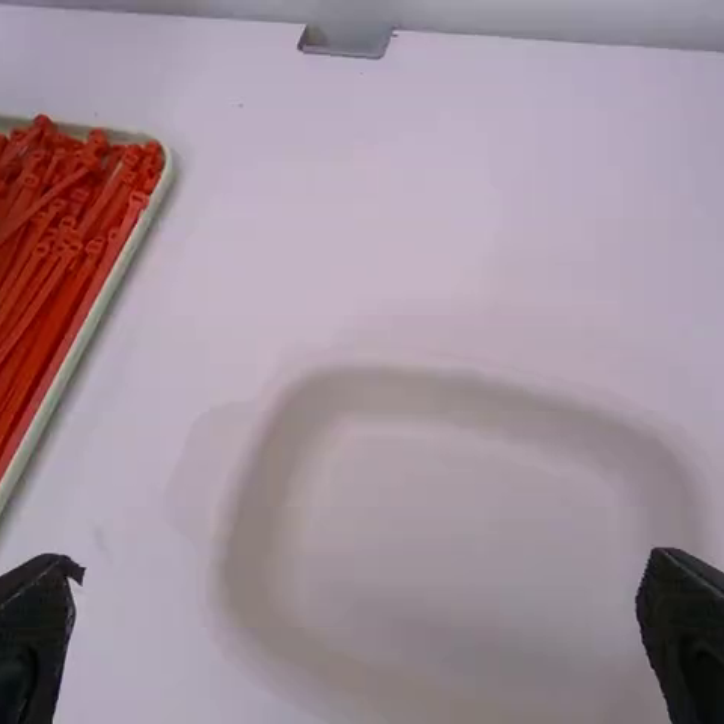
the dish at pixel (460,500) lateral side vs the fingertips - right
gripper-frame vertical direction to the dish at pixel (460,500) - down
